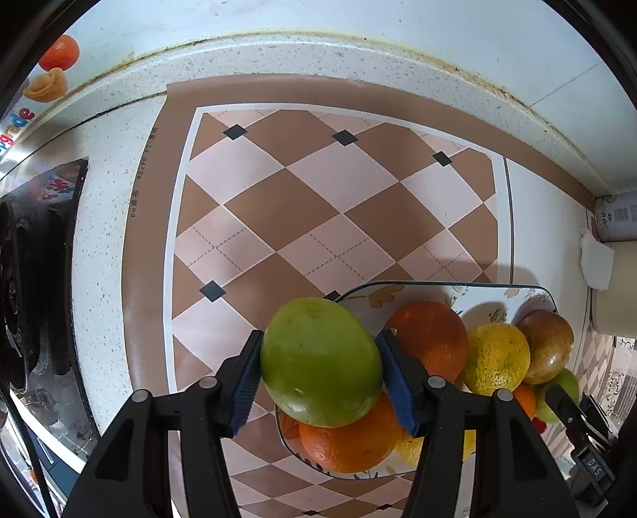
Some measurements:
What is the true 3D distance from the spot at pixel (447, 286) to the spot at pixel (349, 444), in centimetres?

11.1 cm.

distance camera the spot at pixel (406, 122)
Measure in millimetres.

167 mm.

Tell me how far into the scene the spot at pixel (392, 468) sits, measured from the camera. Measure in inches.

5.7 in.

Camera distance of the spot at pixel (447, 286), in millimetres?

141 mm.

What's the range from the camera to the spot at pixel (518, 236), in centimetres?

17.7 cm.

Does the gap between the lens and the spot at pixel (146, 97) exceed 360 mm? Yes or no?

No.

